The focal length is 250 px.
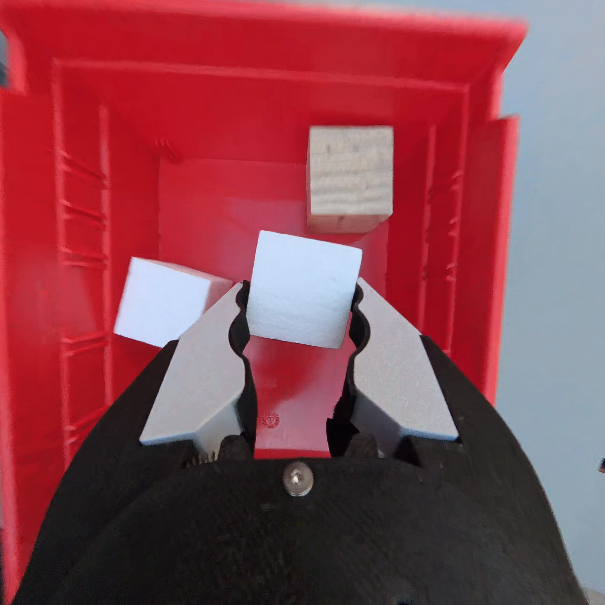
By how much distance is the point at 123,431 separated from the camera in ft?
0.205

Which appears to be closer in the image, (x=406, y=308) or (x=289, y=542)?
(x=289, y=542)

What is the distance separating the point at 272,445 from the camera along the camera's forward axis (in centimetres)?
21.5

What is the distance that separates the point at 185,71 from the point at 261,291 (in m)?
0.113

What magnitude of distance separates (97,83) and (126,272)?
3.96 inches

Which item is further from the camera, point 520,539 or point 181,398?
point 181,398

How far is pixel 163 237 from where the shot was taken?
7.90 inches

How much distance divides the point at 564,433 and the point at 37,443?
0.413 m

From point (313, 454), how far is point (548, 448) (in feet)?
0.820

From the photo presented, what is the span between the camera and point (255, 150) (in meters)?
0.184

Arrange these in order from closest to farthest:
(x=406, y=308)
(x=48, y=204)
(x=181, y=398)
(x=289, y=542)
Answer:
1. (x=289, y=542)
2. (x=181, y=398)
3. (x=48, y=204)
4. (x=406, y=308)

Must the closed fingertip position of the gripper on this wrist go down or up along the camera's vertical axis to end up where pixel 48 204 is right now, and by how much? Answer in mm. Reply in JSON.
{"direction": "up", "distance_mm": 33}

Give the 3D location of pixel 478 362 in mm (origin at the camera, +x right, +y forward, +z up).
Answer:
(83, 120, -28)

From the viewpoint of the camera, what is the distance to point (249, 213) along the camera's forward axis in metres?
0.201

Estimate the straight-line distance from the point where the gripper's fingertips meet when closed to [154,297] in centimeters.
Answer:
8.9

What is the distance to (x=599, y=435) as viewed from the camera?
24.3 centimetres

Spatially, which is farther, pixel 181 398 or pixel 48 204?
pixel 48 204

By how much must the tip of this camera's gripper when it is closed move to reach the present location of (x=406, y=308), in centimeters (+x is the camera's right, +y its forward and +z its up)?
(7.5, 2.6, -1.8)

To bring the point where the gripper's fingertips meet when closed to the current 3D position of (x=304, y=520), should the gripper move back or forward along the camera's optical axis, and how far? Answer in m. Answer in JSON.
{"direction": "back", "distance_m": 0.108}

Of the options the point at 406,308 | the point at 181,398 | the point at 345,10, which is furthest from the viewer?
the point at 406,308

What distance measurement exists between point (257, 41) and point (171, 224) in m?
0.134

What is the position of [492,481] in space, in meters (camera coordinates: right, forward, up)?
(0.040, 0.053, -0.037)

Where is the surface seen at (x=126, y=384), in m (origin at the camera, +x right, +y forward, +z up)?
(-0.119, 0.172, -0.055)

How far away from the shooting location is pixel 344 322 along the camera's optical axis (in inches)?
4.79

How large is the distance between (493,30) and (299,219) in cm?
13.5

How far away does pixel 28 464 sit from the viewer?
116 mm

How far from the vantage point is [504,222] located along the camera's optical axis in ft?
0.355
